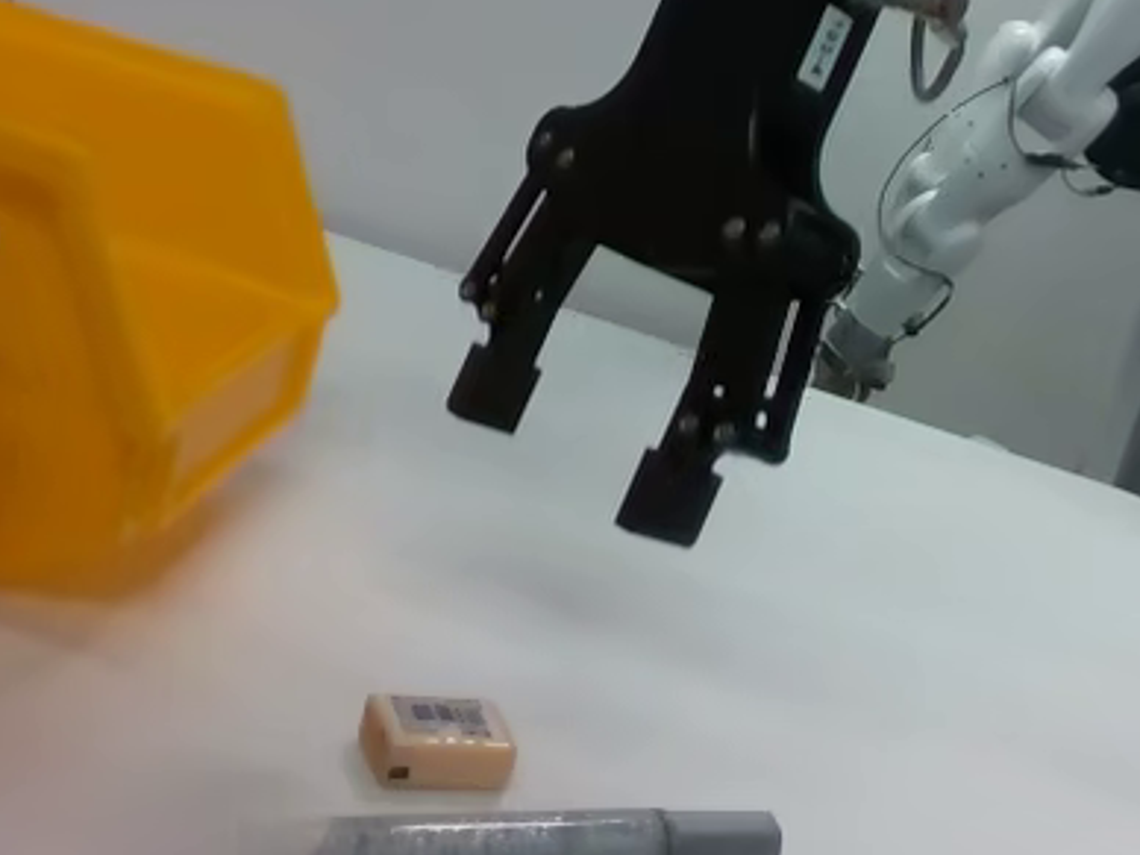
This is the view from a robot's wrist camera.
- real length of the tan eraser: 37 millimetres.
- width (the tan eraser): 21 millimetres.
